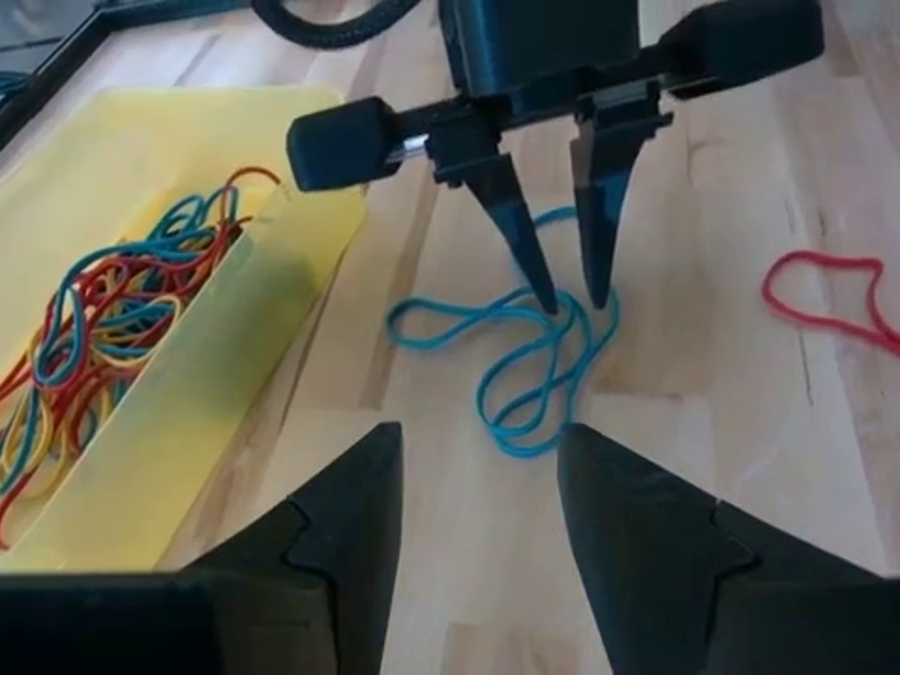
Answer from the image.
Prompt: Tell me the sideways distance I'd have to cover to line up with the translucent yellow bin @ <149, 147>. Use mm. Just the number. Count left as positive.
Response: +191

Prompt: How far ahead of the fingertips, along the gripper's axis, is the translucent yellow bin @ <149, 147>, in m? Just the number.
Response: 0.313

